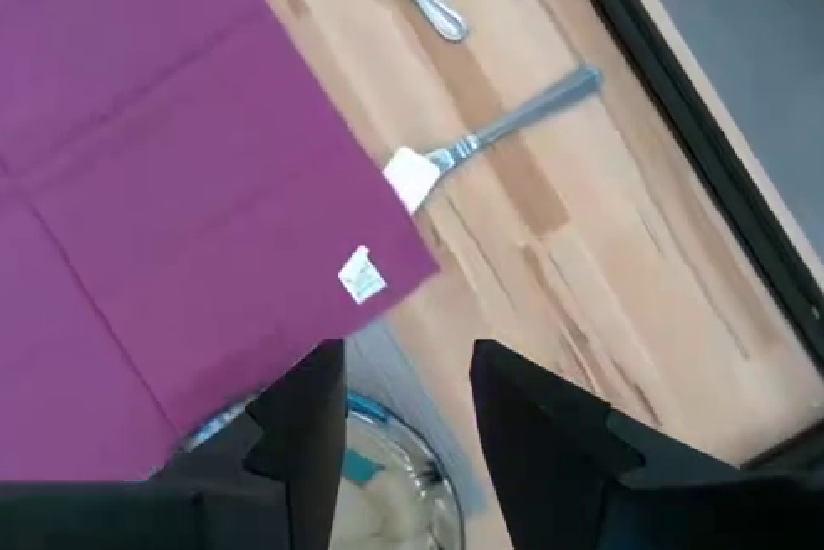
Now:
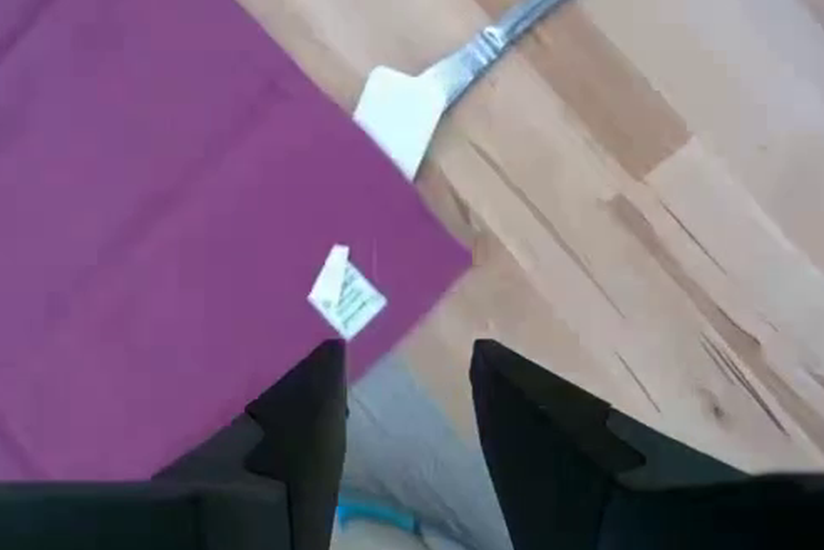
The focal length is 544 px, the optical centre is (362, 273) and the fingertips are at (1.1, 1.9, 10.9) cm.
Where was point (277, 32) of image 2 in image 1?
[344, 115]
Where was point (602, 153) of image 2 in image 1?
[519, 220]
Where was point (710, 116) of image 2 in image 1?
[581, 210]
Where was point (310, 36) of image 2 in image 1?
[364, 121]
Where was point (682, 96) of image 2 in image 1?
[567, 196]
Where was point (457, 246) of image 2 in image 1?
[433, 259]
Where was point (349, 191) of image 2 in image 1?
[372, 216]
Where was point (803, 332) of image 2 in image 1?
[609, 336]
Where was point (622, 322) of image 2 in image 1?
[516, 317]
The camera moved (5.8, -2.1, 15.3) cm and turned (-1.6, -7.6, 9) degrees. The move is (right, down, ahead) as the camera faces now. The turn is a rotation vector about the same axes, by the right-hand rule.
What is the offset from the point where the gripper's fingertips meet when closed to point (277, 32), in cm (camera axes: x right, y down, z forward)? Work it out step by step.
In image 1: (344, 115)
Lens distortion: small
Without the rotation = (344, 115) rotated by (1.6, 7.6, -9) degrees = (390, 97)
Parallax in x = 390 − 277 = 113 px
Pixels from centre = 390 − 362 = 28 px
Depth = (focal length × move right − pixels from centre × move ahead) ÷ parallax = (544 × 5.8 − 28 × 15.3) ÷ 113 = (3155.2 − 428.4) ÷ 113 = 2726.8 ÷ 113 = 24.1 cm
Right of the camera = (x − centre x) × depth ÷ focal length = (277 − 362) × 24.1 ÷ 544 = -3.8 cm
Down from the camera = (y − centre y) × depth ÷ focal length = (32 − 273) × 24.1 ÷ 544 = -10.7 cm
From the fingertips = (right, down, depth) − fingertips = (-3.8, -10.7, 24.1) − (1.1, 1.9, 10.9) = (-4.9, -12.6, 13.2) cm
Would closing now pinch that exact spot? no
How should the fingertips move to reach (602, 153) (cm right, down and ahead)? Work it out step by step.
In image 1: (519, 220)
Lens distortion: small, but the shift is too small to rely on once the turn is undone
Depth ≈ 22.7 cm
Right of the camera = (x − centre x) × depth ÷ focal length = (602 − 362) × 22.7 ÷ 544 = 10.0 cm
Down from the camera = (y − centre y) × depth ÷ focal length = (153 − 273) × 22.7 ÷ 544 = -5.0 cm
From the fingertips = (right, down, depth) − fingertips = (10.0, -5.0, 22.7) − (1.1, 1.9, 10.9) = (8.9, -6.9, 11.8) cm
Would closing now pinch that exact spot? no
